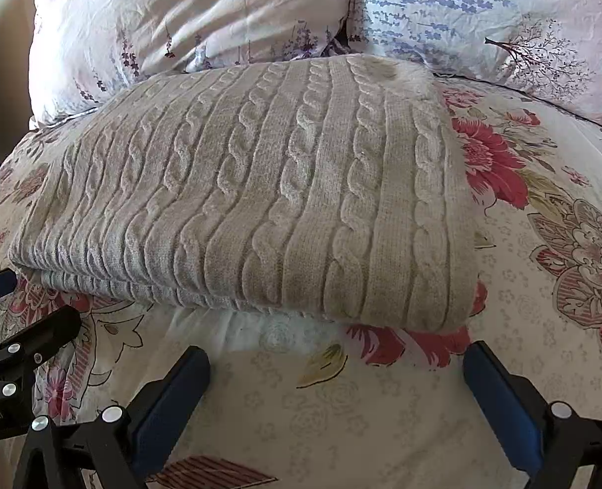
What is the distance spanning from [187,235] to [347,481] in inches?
3.96

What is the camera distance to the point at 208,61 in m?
0.276

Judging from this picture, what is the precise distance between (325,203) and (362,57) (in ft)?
0.516

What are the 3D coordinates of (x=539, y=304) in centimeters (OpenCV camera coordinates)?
(10.8, 2.7, 10.6)

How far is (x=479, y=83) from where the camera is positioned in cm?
27.1

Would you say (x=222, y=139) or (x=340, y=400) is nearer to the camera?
(x=340, y=400)

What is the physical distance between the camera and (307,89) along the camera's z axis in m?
0.152

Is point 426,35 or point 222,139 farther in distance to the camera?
point 426,35

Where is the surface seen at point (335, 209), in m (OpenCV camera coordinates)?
(0.012, -0.012, 0.105)

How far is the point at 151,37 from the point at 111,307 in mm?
295

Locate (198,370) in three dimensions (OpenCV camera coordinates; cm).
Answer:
(-3.7, 4.3, 9.7)

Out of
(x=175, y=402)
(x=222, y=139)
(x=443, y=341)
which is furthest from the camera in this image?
(x=222, y=139)

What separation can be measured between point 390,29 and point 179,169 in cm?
26.5

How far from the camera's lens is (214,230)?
105mm

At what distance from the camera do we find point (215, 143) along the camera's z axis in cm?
13.2

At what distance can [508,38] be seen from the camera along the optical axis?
20.8cm

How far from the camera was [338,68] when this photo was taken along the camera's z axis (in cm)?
17.5

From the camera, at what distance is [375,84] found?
15.6 cm

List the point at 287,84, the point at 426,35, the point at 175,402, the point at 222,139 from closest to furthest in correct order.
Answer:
the point at 175,402
the point at 222,139
the point at 287,84
the point at 426,35

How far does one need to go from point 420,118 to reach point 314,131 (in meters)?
0.052

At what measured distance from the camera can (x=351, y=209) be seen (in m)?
0.104

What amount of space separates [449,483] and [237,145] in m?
0.158

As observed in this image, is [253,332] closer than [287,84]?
Yes
